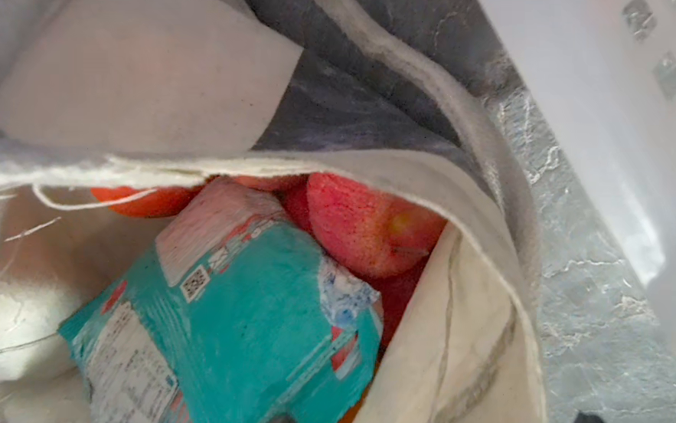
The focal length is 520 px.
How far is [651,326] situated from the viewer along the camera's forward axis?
0.21 m

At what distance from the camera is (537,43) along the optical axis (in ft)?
0.24

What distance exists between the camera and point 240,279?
221 millimetres

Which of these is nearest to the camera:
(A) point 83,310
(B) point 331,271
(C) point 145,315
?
(B) point 331,271

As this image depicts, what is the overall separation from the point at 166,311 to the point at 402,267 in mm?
104

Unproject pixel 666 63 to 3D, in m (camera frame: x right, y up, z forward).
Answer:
(0.054, 0.022, 0.075)

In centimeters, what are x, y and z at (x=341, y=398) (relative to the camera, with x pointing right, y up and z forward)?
(0.3, -6.1, 19.5)

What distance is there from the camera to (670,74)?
75 millimetres

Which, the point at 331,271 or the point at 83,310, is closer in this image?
the point at 331,271

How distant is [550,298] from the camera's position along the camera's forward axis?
0.809 ft

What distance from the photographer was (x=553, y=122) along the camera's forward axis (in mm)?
77

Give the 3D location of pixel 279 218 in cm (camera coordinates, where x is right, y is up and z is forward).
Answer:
(-2.2, -0.2, 23.0)

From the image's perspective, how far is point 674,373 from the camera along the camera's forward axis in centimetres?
21.8

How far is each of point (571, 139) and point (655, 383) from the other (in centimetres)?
20.9

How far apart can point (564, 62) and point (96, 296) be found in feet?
0.91

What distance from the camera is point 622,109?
70mm

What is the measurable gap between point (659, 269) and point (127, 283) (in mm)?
247

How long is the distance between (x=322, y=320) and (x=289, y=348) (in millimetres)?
15

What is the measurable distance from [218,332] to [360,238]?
0.215 ft

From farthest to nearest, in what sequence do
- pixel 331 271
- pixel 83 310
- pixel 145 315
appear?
1. pixel 83 310
2. pixel 145 315
3. pixel 331 271

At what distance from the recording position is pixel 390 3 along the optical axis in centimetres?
21.9

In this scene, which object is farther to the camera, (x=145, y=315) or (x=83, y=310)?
(x=83, y=310)
